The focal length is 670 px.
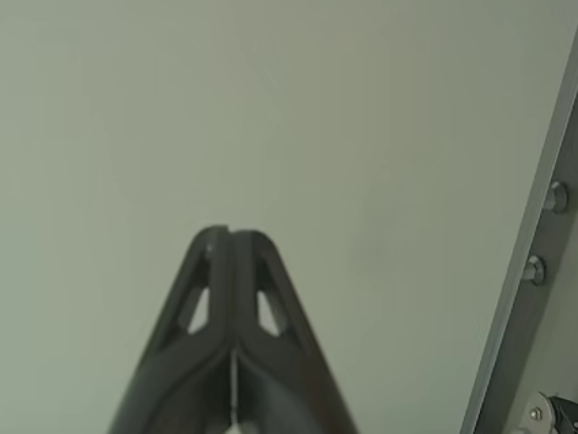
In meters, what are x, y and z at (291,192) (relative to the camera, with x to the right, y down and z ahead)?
(0.002, -0.026, 0.721)

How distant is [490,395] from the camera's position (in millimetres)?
986

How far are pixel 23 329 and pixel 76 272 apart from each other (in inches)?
4.00

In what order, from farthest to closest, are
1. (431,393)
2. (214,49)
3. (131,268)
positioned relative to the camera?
(431,393)
(131,268)
(214,49)

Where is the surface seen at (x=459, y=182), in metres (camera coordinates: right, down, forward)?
(0.183, -0.037, 0.753)

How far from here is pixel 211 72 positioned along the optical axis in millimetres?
636

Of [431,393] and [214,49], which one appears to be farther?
[431,393]

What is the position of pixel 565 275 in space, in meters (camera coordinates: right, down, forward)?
(0.332, 0.071, 0.854)

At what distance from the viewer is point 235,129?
67.2cm

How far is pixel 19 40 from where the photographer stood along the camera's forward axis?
584mm

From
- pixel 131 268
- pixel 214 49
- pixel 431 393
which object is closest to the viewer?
pixel 214 49

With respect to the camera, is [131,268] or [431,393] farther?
[431,393]

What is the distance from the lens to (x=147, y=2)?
0.591 meters

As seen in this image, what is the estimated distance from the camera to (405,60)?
668 millimetres

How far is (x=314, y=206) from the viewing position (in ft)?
2.414

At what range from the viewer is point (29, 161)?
644 mm

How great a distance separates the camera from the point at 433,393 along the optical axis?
0.917 meters

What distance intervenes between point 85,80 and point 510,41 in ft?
1.369

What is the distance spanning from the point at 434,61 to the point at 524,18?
9.3cm

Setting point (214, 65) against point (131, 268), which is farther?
point (131, 268)

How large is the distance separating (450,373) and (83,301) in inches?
18.95

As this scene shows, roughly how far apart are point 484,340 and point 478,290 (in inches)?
3.35

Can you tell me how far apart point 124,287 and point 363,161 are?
0.300 m
